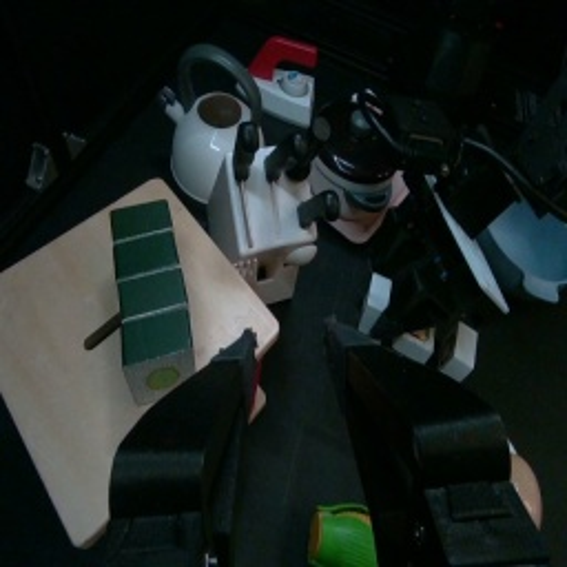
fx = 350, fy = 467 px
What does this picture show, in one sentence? It shows a black robot gripper over a dimly lit dark surface scattered with kitchen-style items, including a wooden board, a white kettle and a knife block.
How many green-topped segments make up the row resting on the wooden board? Four segments
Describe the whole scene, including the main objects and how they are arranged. A dark surface holds a collection of what look like toy kitchen items, with a pale wooden board on the left carrying a row of green-topped segments. Behind it are a white kettle with a grey handle, a pale knife block with dark handles and a red and white object, while a bluish bowl and some white blocks are on the right. The two black jaws of a gripper reach in from the bottom, with a bright green object between them.
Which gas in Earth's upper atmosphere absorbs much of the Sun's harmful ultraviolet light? Ozone absorbs much of the Sun's harmful ultraviolet light.
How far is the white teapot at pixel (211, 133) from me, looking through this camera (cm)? 40.9 cm
